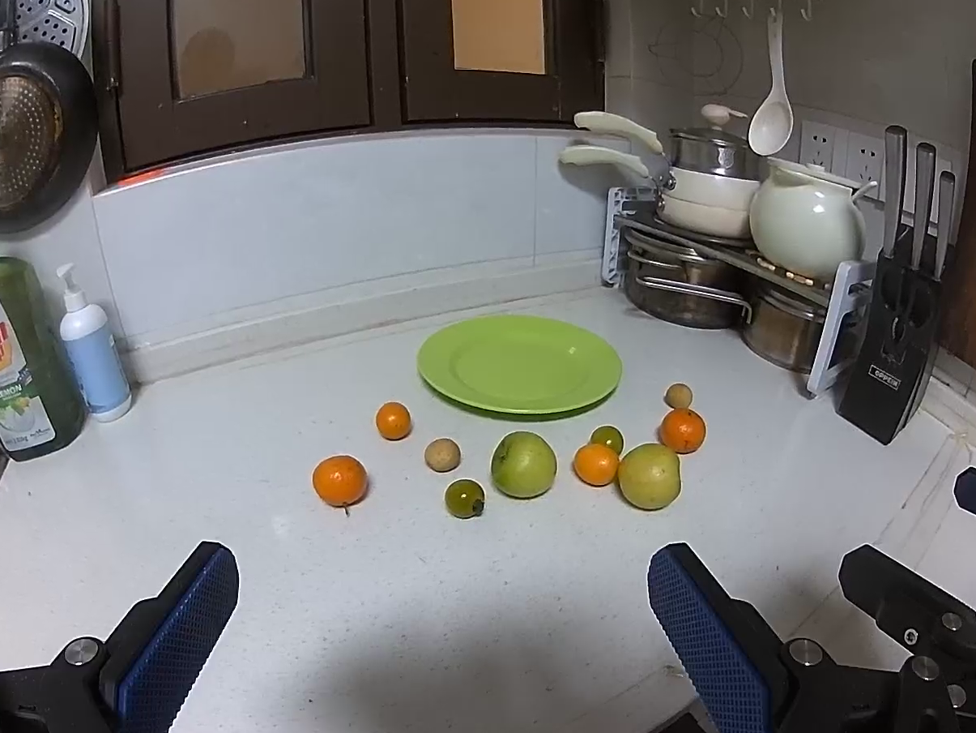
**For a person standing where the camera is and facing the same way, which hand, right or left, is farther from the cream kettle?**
Left.

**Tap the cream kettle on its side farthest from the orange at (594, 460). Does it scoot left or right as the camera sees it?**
Left.

